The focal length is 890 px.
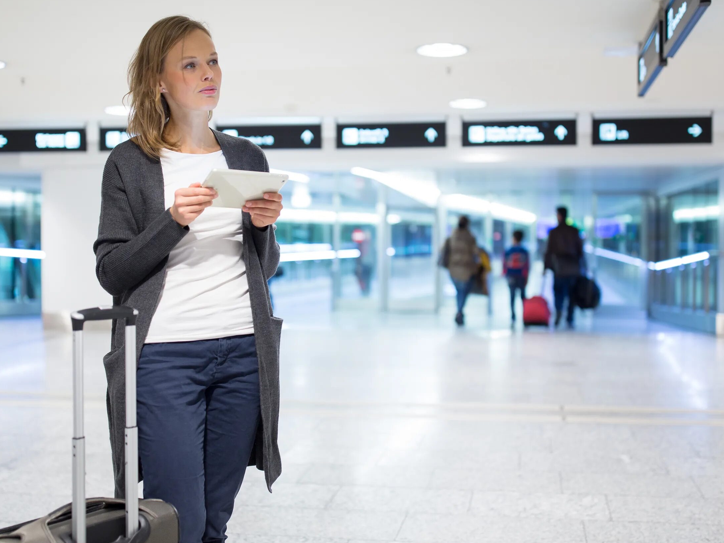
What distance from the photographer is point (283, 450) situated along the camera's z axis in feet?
16.9

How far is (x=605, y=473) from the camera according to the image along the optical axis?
465 centimetres

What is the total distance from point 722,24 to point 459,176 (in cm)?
978

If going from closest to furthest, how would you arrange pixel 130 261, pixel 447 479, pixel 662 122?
pixel 130 261 < pixel 447 479 < pixel 662 122

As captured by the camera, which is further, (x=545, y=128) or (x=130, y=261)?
(x=545, y=128)

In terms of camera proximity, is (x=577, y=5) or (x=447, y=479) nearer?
(x=447, y=479)

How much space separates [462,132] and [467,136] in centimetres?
20

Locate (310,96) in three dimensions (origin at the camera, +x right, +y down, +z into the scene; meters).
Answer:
(-0.55, -1.87, 9.49)

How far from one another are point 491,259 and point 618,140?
10.4m

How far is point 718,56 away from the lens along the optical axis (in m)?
7.58

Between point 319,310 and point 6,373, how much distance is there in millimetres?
9508

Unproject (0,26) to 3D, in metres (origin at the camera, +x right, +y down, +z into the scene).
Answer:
(-2.57, -1.75, 6.28)

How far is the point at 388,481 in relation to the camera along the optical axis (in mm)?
4493

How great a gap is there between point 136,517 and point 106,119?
33.2 feet

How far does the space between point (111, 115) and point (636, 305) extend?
10.9 m

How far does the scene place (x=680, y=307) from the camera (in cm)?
1419

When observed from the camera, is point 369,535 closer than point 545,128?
Yes

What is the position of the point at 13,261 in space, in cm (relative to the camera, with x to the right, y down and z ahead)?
(-634, -19, 1605)

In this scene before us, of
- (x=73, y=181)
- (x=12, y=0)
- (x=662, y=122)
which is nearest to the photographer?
(x=12, y=0)

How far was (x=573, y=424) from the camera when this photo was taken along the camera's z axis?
5920 mm

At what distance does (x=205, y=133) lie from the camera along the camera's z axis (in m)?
2.26

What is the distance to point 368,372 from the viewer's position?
330 inches

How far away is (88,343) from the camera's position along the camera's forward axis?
1080cm
